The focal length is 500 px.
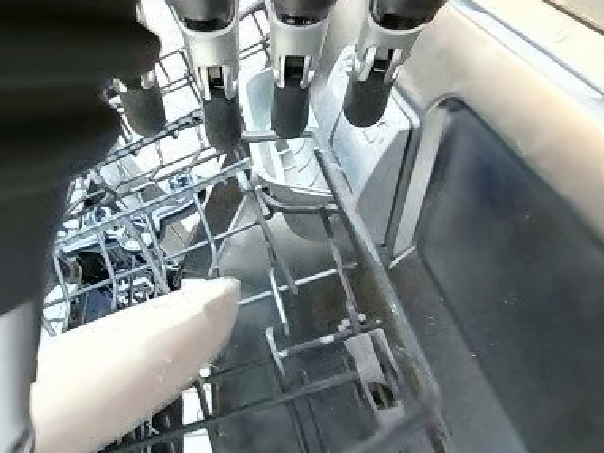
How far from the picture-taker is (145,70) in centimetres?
6.2

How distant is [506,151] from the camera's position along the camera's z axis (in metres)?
0.25

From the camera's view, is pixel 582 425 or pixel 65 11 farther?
pixel 582 425

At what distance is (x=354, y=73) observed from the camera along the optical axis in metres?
0.17

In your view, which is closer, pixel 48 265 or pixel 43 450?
pixel 48 265

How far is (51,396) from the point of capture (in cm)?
12.6

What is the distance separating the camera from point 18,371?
6.8cm

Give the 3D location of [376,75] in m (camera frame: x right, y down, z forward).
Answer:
(0.022, -0.046, 0.162)

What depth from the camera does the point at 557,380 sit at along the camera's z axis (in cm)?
24.9

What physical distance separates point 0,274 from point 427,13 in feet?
0.38

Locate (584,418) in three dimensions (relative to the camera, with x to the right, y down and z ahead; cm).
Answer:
(12.2, 8.5, 23.7)

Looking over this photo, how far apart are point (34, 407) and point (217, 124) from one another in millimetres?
110

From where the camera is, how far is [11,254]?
5.8 centimetres

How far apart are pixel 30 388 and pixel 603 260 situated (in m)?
0.22

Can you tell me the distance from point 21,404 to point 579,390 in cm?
23.7

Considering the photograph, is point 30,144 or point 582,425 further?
point 582,425

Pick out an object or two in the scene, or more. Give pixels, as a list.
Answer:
- racked plate (122, 360)

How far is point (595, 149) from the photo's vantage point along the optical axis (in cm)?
21.6
